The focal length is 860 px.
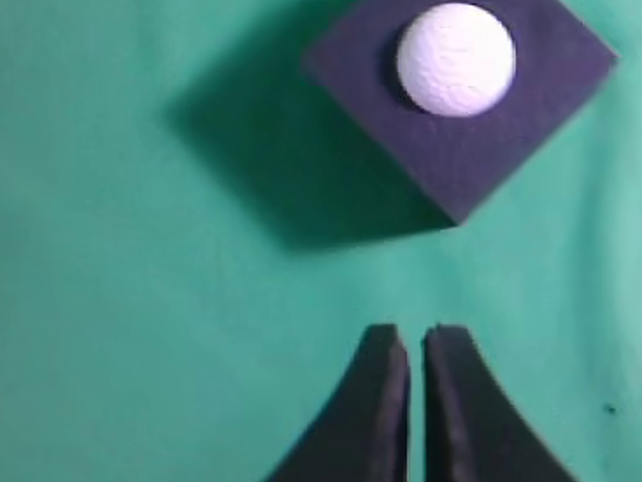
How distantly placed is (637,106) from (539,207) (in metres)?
0.063

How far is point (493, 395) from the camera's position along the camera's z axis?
0.315 feet

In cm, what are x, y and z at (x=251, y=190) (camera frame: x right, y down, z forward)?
(-3.1, -2.3, 39.4)

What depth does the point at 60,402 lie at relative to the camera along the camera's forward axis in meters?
0.407

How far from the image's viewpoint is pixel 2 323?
413mm

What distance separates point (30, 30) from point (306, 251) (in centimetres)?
16.9

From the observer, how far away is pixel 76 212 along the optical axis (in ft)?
1.342

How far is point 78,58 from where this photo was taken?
41.2 centimetres

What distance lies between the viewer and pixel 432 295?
377mm

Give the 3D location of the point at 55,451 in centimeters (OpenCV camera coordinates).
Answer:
(-11.4, 9.0, 40.7)

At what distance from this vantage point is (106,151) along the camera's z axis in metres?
0.407

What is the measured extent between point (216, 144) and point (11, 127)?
9.7cm

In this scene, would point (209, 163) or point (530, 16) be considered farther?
point (209, 163)

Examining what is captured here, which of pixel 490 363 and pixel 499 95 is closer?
pixel 499 95

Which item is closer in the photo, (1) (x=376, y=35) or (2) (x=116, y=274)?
(1) (x=376, y=35)

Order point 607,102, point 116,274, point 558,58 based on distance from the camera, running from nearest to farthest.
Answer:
point 558,58
point 607,102
point 116,274

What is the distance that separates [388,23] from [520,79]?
0.167 ft

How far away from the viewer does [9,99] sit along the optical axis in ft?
1.368

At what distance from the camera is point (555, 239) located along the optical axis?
1.206 ft

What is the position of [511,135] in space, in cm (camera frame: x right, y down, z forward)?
(6.5, -3.6, 29.1)

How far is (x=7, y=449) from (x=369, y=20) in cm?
25.2

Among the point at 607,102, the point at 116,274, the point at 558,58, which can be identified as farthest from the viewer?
the point at 116,274

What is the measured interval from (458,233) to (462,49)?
112mm
